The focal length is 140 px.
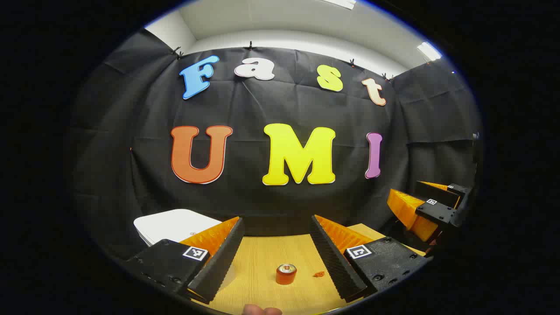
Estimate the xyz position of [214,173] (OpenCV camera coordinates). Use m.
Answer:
(-0.282, 0.062, 0.556)

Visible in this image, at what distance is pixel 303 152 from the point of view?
0.61 metres

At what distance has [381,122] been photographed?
660 mm

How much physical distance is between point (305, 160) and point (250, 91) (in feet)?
1.55

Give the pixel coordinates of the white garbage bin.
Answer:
(173, 225)

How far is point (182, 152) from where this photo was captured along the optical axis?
0.53 meters

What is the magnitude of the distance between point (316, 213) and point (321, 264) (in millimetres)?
283

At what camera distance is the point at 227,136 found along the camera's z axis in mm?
586

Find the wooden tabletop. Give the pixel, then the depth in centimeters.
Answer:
[267, 258], 44.8 centimeters

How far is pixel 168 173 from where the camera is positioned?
1.655 feet

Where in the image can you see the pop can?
[286,274]

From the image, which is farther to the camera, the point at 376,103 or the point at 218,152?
the point at 376,103

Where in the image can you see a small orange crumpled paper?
[319,274]

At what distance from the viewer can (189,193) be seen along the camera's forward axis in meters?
0.52

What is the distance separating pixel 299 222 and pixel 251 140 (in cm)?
48.4

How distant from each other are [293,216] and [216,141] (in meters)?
0.52

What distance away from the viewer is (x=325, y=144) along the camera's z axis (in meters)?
0.62

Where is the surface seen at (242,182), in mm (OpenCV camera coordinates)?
(-162, 101, 578)

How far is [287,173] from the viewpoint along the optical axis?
0.60m
